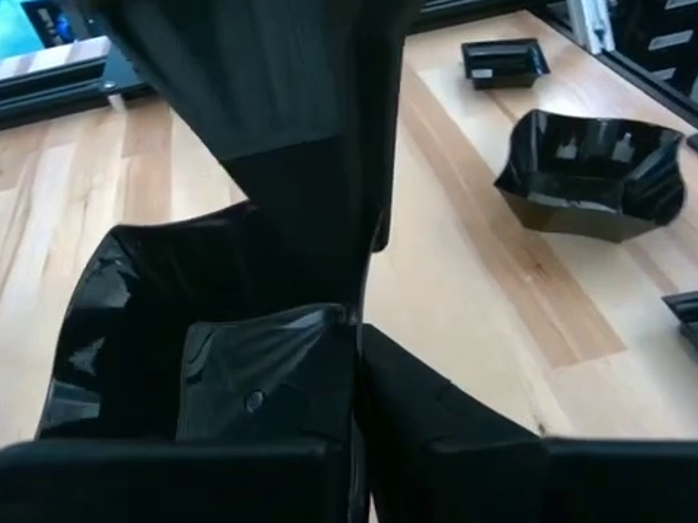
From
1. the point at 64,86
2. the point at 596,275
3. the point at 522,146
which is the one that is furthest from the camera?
the point at 64,86

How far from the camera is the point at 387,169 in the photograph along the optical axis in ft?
0.383

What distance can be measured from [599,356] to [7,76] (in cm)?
64.3

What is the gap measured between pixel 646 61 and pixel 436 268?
0.458m

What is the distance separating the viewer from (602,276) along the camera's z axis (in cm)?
26.0

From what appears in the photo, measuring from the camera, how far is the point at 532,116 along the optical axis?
11.90 inches

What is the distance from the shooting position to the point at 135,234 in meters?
0.135

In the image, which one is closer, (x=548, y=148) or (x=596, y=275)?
(x=596, y=275)

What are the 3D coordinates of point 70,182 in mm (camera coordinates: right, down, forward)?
(-225, -64, 362)

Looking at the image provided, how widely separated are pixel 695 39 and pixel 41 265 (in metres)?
0.685

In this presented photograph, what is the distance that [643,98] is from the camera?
0.366 m

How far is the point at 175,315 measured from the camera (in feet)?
0.461

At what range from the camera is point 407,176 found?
33.0 centimetres

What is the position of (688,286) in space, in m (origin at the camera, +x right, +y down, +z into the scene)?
(0.172, 0.013, 0.252)

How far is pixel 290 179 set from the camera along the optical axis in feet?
0.326

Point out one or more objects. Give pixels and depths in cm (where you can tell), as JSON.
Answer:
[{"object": "wavy-edged dish", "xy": [591, 173], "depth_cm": 31.0}, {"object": "glossy black dish", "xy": [183, 371]}]

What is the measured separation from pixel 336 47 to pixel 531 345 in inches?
7.67

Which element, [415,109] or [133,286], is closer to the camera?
[133,286]
